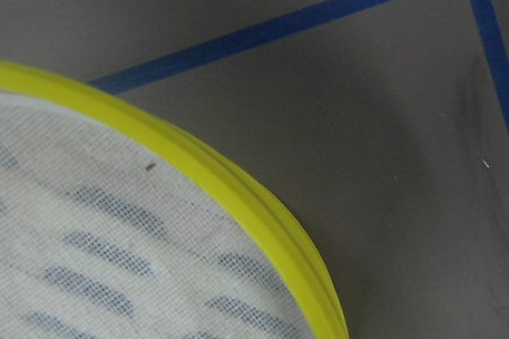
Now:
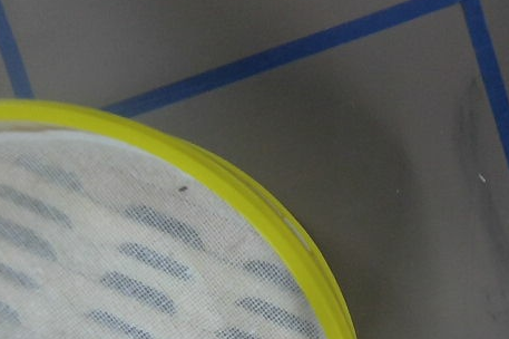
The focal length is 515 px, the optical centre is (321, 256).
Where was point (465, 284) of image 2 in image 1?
[464, 279]
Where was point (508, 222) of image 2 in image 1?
out of view
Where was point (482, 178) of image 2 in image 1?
[486, 164]
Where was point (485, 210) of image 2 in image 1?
[487, 197]
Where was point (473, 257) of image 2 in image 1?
[474, 249]
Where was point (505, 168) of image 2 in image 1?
out of view
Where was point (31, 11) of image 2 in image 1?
out of view
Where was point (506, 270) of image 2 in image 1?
out of view
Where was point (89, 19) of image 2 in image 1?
out of view
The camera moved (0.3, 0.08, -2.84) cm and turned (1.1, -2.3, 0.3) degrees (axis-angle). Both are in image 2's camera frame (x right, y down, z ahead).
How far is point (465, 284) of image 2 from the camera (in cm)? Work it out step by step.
Same point in image 1: (464, 279)
Lens distortion: small
Without the rotation = (464, 279) rotated by (-1.1, 2.3, -0.3) degrees = (487, 288)
Parallax in x = 487 - 465 = 22 px
Pixels from centre = 487 - 321 = 166 px
Depth = (focal length × move right - pixels from centre × move ahead) / parallax = (515 × 0.3 - 166 × (-2.84)) / 22 = (154.5 - (-471.44)) / 22 = 625.94 / 22 = 28.5 cm
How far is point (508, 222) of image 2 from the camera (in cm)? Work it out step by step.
Same point in image 1: out of view, so can't triangulate
Estimated depth ≈ 27.9 cm
